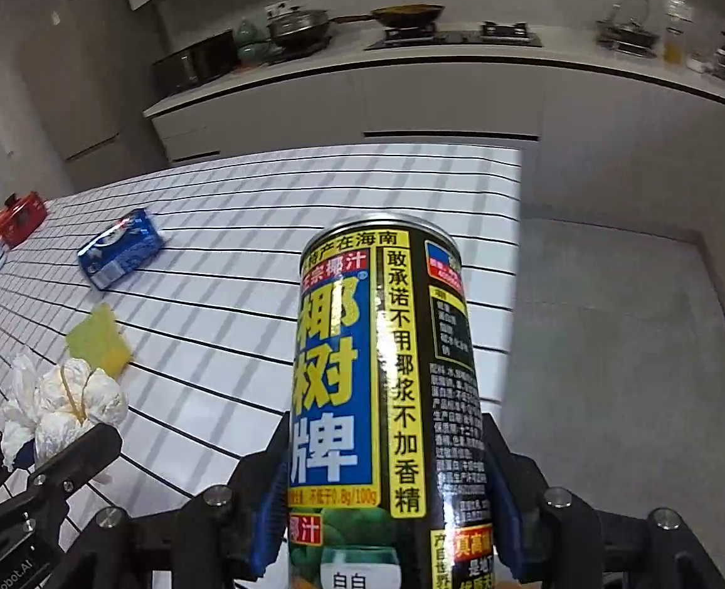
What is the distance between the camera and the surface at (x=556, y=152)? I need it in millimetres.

About 1398 millimetres.

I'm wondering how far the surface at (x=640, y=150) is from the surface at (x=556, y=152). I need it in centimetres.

About 37.9 centimetres.

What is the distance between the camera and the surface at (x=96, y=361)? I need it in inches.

About 11.4 inches.

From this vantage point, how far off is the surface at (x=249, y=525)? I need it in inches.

About 2.6 inches.

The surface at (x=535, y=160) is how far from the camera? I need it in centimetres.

About 146.8 centimetres.

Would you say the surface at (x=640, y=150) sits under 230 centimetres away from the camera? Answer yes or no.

Yes.

